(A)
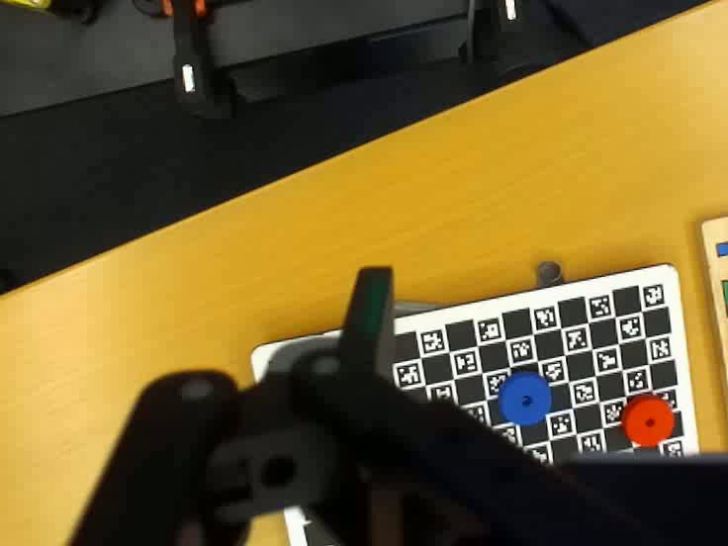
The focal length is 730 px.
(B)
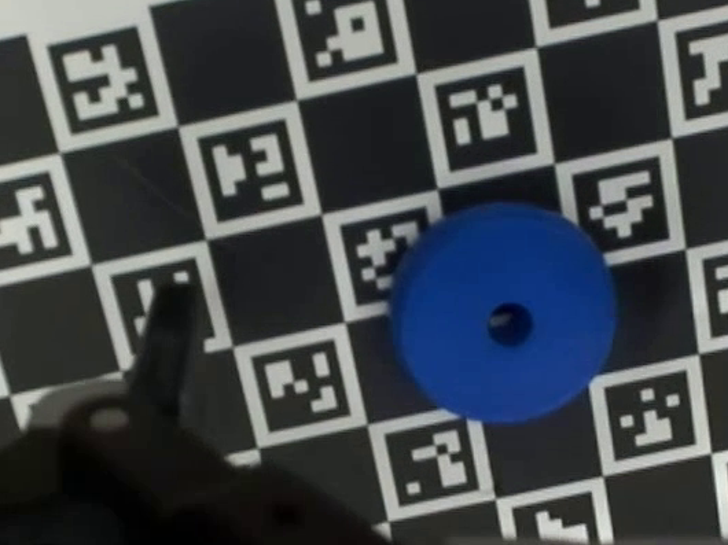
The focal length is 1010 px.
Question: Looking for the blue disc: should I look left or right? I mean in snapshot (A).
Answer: Right

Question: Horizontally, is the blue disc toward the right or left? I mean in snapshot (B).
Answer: Right

